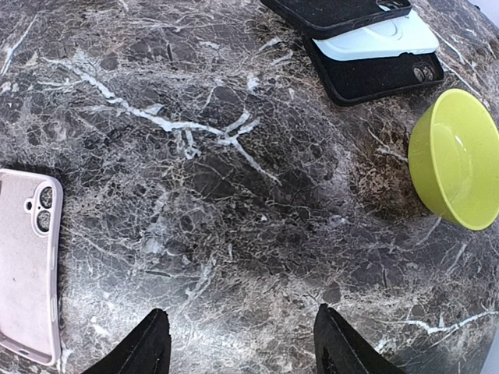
The lateral and vertical move bringing the gripper in line with the yellow-green bowl at (454, 138) is 20 cm right and 5 cm up.
I need to move sideways to line up with the pale pink phone case at (28, 249), and the move is 16 cm left.
